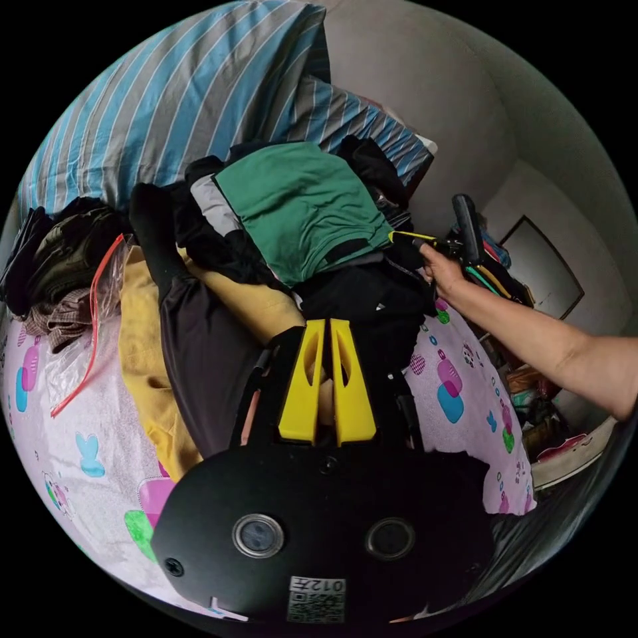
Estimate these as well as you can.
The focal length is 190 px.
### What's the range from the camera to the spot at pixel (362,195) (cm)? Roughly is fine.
roughly 47 centimetres

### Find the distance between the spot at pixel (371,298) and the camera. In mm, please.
roughly 452 millimetres

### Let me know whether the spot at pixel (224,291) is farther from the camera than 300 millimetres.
yes

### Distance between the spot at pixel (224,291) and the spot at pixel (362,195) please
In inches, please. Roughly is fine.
roughly 18 inches

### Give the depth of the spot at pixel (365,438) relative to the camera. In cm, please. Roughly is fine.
roughly 6 centimetres

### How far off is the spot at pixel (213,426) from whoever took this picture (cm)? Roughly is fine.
roughly 20 centimetres

